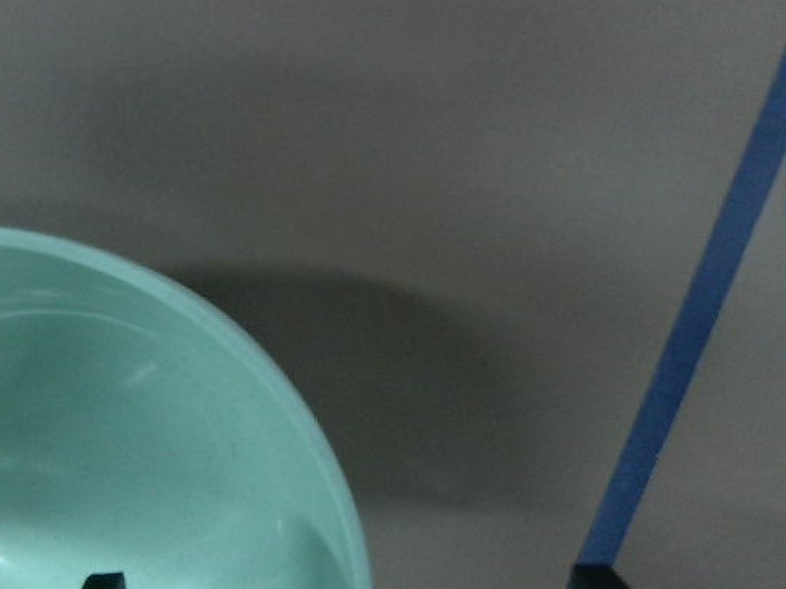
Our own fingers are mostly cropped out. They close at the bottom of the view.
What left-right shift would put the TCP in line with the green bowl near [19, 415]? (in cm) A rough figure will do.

left: 8

